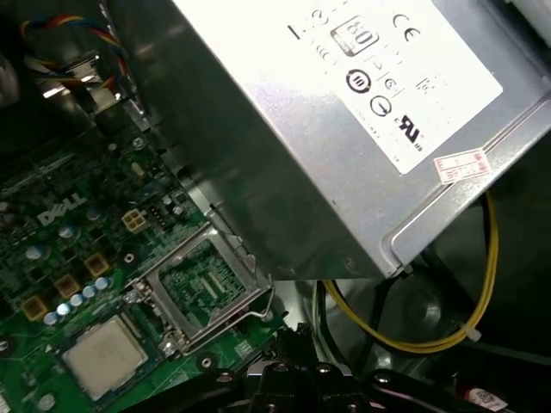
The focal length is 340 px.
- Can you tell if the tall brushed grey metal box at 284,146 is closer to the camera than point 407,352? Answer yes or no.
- Yes.
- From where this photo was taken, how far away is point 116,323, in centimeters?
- 18.5 cm.
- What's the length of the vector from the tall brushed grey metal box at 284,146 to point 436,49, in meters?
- 0.052 m.
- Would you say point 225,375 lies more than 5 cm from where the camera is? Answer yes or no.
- Yes.
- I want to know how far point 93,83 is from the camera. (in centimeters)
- 16.8 cm.
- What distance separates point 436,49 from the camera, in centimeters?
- 9.1 cm.
